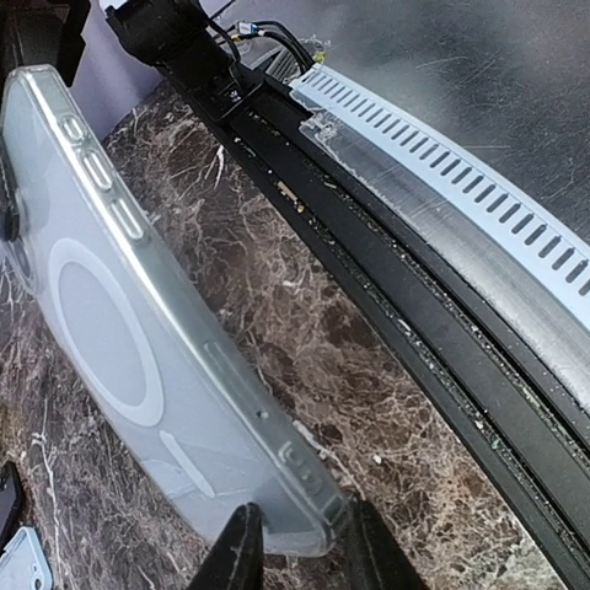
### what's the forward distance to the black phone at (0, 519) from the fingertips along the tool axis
about 14.3 cm

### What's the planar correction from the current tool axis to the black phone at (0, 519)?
32.1 cm left, 26.9 cm down

